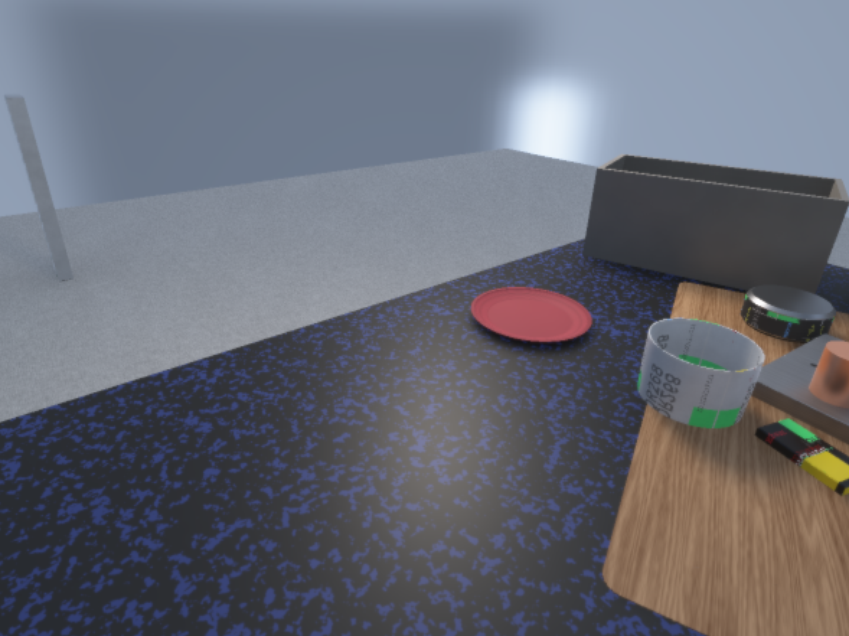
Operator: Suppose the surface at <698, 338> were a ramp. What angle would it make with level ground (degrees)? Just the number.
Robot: 89
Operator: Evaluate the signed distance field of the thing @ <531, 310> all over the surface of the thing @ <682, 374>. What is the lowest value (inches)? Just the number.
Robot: 3
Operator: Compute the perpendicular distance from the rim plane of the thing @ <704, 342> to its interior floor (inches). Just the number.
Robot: 2
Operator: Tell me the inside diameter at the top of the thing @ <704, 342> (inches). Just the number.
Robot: 3
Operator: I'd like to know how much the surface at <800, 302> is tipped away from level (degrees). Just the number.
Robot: 0
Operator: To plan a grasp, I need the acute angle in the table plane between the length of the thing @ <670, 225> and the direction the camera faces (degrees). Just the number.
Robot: 59
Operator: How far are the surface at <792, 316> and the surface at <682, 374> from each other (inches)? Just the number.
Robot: 9
